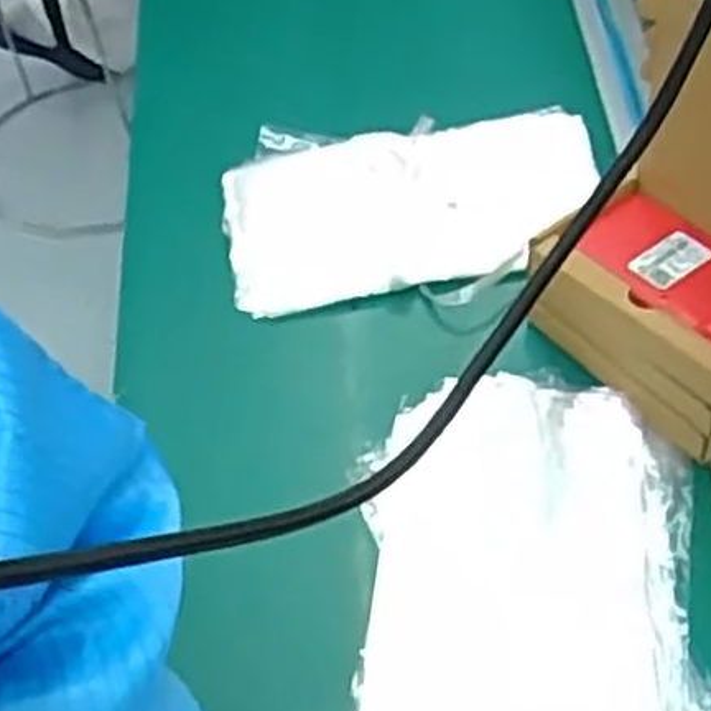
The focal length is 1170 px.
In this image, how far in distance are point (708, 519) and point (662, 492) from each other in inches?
1.03

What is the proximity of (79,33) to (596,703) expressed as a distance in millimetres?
1665

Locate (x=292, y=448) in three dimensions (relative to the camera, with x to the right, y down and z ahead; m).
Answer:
(-0.032, 0.048, 0.606)

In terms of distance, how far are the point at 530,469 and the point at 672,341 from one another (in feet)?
0.310

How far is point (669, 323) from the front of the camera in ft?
1.745

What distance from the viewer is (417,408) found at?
1.994 ft

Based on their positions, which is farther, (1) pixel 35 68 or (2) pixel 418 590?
(1) pixel 35 68

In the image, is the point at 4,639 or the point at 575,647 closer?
the point at 4,639

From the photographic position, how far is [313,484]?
59.1 centimetres

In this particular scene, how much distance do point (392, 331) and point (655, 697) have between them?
248 millimetres

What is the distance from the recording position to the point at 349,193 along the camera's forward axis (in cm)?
69.2

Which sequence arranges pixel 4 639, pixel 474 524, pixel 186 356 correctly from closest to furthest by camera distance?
pixel 4 639
pixel 474 524
pixel 186 356

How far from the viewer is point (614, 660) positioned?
0.500m

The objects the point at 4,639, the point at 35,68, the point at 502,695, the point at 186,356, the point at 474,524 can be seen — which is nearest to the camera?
the point at 4,639

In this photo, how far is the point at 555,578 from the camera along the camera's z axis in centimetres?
52.9

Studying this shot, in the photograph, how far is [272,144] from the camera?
73.3cm

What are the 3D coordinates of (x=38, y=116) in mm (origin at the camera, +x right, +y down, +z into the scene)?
(-529, -402, 2083)

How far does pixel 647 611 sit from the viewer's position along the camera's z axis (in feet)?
1.688

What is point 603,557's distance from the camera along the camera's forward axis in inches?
20.99

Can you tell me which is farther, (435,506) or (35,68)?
(35,68)

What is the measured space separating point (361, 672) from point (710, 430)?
197 mm

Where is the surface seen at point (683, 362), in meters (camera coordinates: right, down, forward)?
(0.151, 0.003, 0.524)

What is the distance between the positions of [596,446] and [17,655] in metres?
0.327
